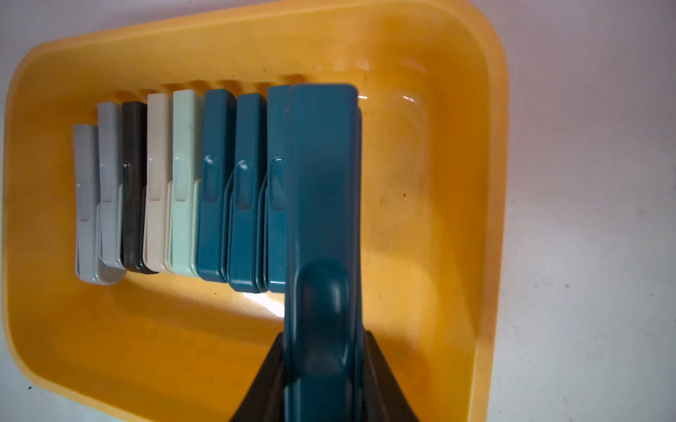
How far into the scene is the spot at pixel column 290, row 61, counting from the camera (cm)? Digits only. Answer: 16.6
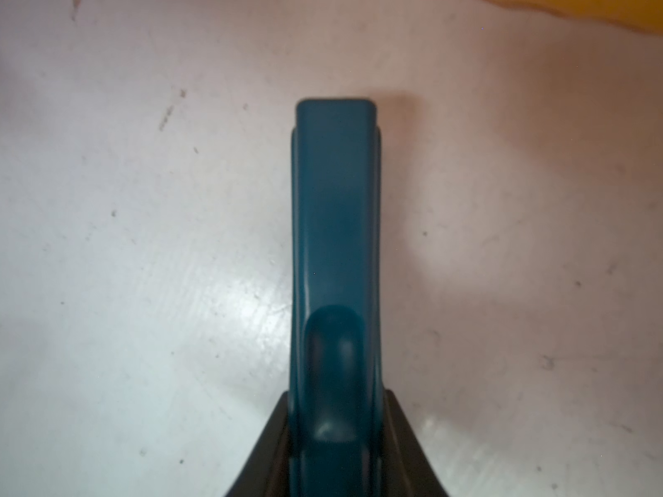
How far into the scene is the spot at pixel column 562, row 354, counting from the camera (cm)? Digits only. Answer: 9.5
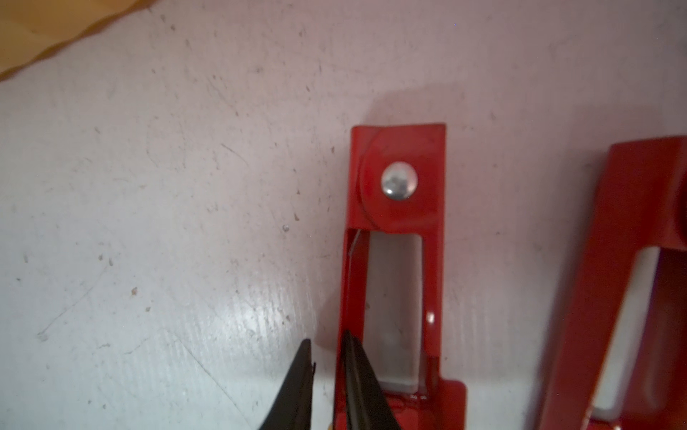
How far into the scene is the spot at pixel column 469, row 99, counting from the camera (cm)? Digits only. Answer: 9.1
